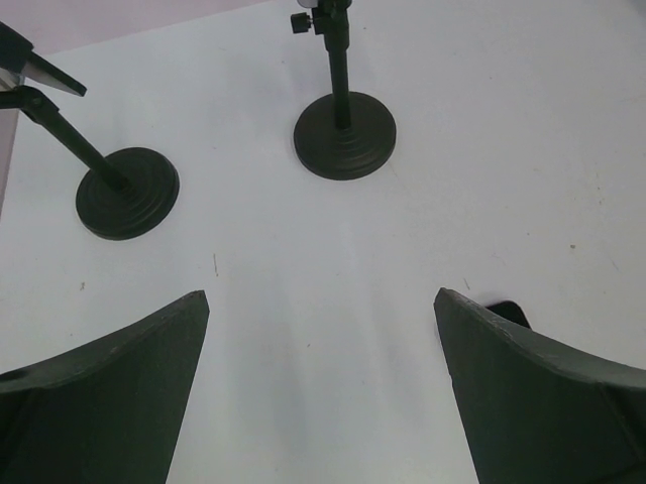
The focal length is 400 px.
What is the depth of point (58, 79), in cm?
28.7
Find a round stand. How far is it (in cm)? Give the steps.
Pixel: (117, 216)
Edges: (90, 230), (164, 157)
Size in the image = sqrt((164 - 90)^2 + (230 - 157)^2) = 104 px
Real size ≈ 10.9 cm
Distance = focal length * real size / size in the image = 400 * 10.9 / 104 = 41.9 cm
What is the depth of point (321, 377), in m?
0.333
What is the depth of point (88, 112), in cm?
49.7
